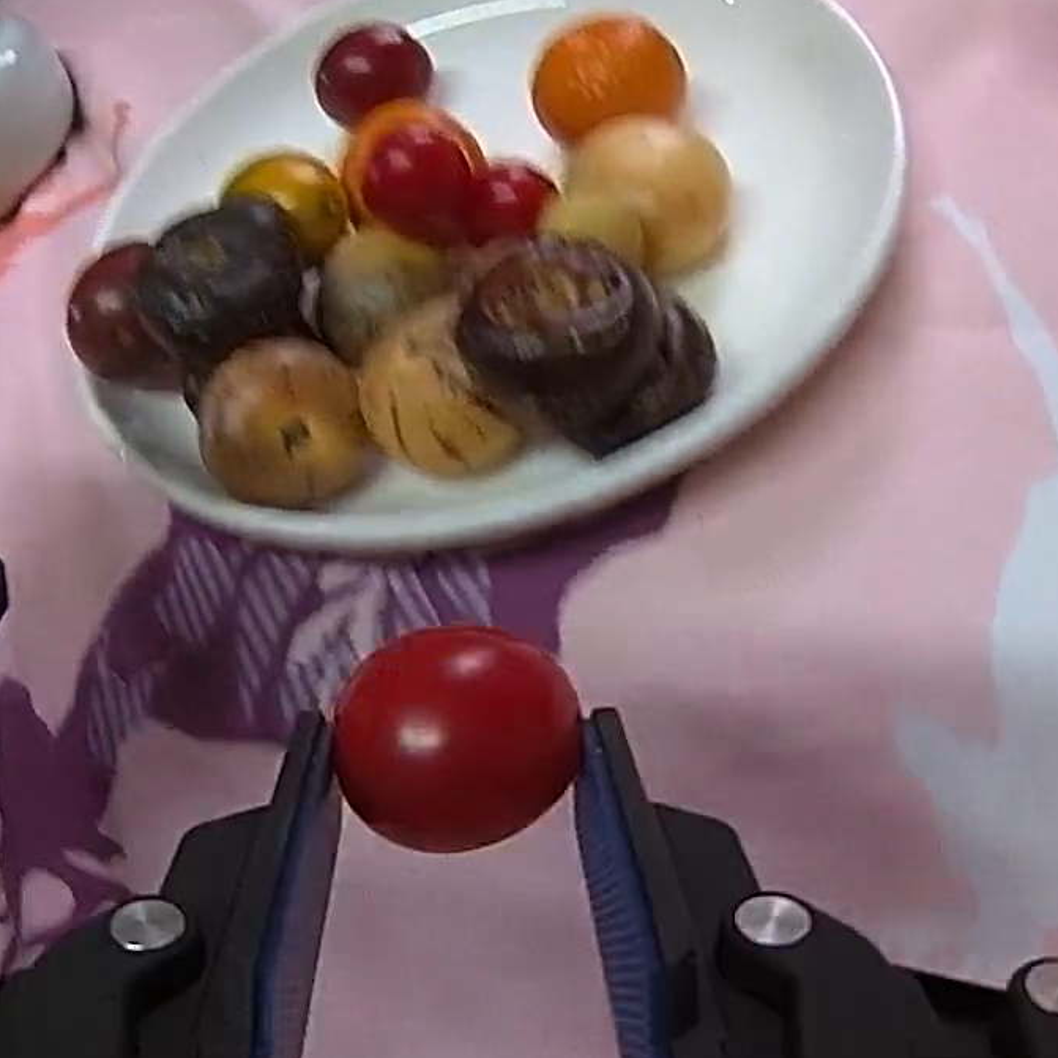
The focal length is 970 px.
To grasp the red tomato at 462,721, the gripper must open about 0.03 meters.
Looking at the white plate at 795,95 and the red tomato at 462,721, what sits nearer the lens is the red tomato.
